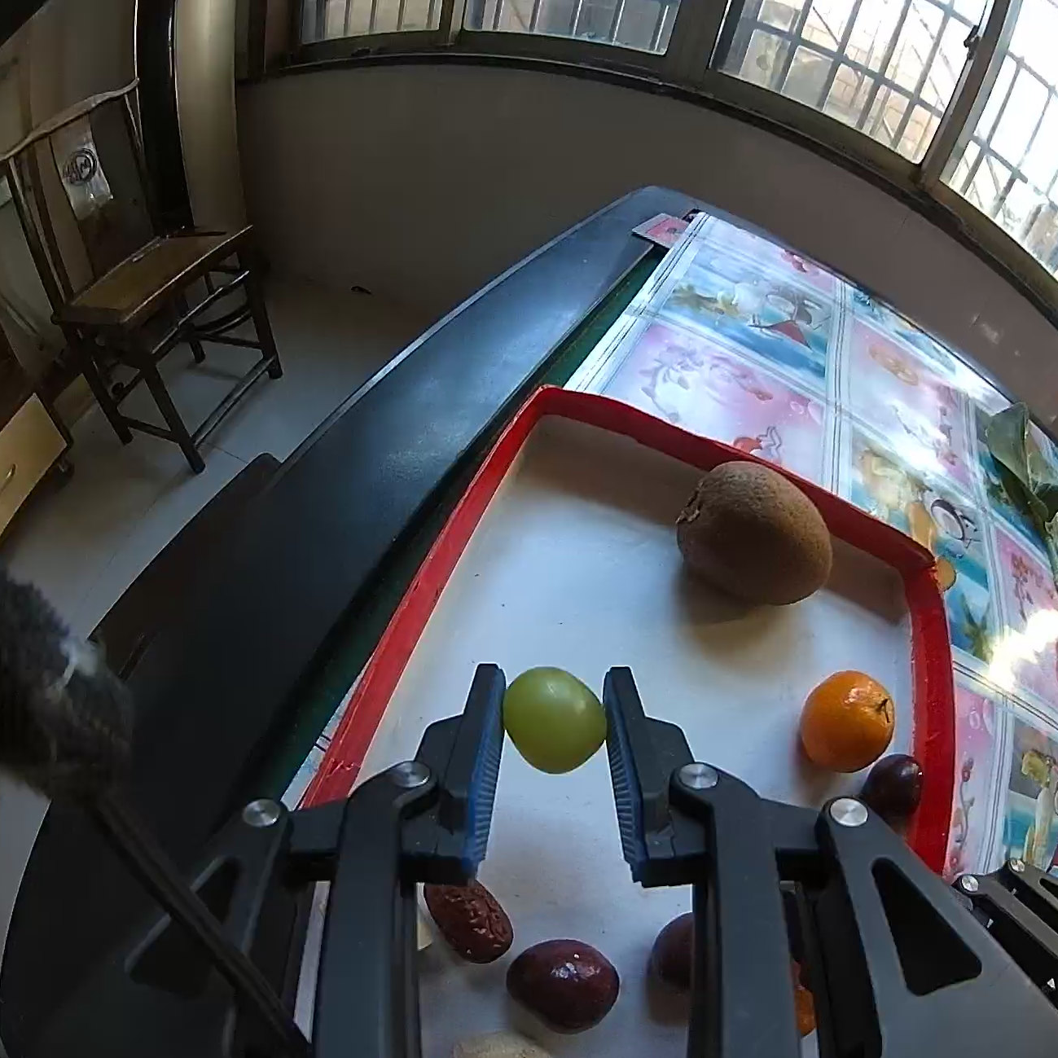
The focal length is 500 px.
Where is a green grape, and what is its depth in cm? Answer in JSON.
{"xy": [552, 711], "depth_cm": 10.9}
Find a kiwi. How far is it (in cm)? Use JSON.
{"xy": [752, 534], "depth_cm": 16.1}
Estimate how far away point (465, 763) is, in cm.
8.3
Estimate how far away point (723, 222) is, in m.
0.39
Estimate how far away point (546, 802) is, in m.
0.14
